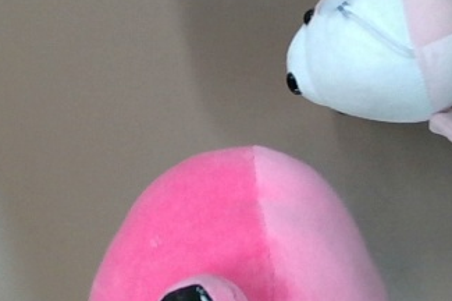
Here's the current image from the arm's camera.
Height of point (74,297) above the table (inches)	0
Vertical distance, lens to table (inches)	18
